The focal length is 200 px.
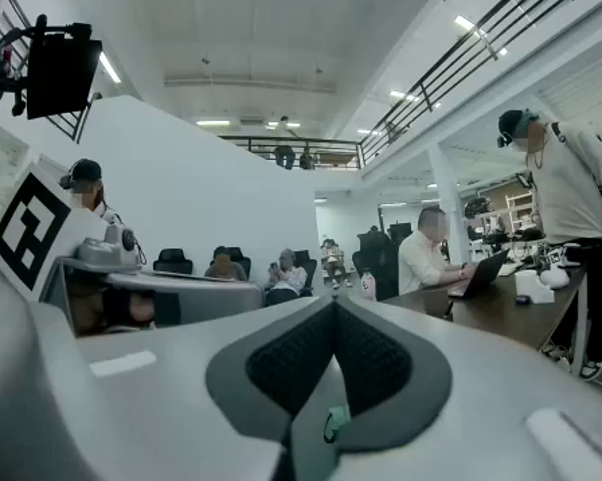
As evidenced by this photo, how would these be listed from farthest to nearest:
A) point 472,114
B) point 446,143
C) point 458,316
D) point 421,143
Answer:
point 421,143, point 446,143, point 472,114, point 458,316

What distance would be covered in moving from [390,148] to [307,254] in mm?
2570

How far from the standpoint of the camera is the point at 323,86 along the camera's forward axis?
492.7 cm

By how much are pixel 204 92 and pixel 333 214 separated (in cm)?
531.2

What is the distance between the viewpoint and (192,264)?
2.615 m

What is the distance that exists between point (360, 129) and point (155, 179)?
260.83 inches

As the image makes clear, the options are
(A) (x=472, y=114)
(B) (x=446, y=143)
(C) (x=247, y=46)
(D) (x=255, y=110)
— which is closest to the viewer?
(A) (x=472, y=114)

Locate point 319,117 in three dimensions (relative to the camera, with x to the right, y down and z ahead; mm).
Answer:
(518, -4352, 6378)

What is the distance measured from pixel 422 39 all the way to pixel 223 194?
17.273 feet

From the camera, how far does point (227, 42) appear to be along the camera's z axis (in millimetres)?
3364

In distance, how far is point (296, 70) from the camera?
4.338 metres

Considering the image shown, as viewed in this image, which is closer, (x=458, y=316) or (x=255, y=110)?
(x=458, y=316)

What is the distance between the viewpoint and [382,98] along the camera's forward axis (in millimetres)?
4801

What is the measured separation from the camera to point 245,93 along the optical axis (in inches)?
202.34

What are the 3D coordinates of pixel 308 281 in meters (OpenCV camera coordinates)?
(0.086, 0.516, 2.599)

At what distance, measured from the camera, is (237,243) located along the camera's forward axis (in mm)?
2773

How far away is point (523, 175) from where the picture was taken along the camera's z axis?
2.597 ft

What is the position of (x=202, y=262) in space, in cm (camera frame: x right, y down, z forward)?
(-128.3, 31.2, 265.1)

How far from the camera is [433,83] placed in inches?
86.56

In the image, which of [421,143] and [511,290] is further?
[421,143]

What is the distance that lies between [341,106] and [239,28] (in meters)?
3.548

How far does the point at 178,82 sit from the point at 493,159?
28.109ft

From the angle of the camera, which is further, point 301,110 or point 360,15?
point 301,110
